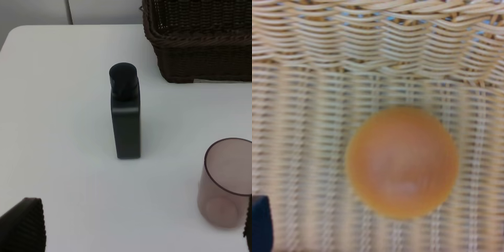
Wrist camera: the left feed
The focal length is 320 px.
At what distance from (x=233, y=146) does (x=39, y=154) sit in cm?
26.3

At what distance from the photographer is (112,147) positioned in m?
0.452

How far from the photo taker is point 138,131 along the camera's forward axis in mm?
379

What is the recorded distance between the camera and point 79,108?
503mm

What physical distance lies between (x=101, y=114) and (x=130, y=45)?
17.9 centimetres

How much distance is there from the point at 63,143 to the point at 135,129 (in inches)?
5.24

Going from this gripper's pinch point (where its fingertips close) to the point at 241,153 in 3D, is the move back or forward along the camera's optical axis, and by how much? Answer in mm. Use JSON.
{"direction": "forward", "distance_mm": 206}

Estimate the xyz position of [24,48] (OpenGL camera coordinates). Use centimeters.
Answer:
(-19.0, 14.6, -60.9)

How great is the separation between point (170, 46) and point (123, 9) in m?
0.237

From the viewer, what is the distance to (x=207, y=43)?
1.450 ft

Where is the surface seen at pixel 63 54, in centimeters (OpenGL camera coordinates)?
(-11.4, 13.2, -59.3)

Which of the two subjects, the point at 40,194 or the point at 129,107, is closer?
the point at 129,107

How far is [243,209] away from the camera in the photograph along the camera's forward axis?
312 mm

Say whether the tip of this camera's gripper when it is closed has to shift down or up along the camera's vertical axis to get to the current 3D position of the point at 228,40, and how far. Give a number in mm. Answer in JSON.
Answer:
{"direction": "up", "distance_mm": 150}

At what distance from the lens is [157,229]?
372mm

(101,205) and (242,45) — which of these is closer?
(101,205)

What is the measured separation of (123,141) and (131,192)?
6.7 cm

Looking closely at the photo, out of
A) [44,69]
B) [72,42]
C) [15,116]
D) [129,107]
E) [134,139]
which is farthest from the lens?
[72,42]

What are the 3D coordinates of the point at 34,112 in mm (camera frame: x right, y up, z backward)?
(-142, 21, -502)

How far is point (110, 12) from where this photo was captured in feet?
2.134

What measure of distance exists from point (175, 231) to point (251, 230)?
267 millimetres

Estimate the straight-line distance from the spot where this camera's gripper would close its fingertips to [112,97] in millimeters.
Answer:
249

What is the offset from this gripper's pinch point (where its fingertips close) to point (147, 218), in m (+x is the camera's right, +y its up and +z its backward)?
(0.019, -0.079, -0.258)

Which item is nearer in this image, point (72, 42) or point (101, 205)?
point (101, 205)

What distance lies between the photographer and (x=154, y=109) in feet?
1.625

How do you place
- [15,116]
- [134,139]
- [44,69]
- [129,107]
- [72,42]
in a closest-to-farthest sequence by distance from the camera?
[129,107], [134,139], [15,116], [44,69], [72,42]

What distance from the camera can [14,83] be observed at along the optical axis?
546 mm
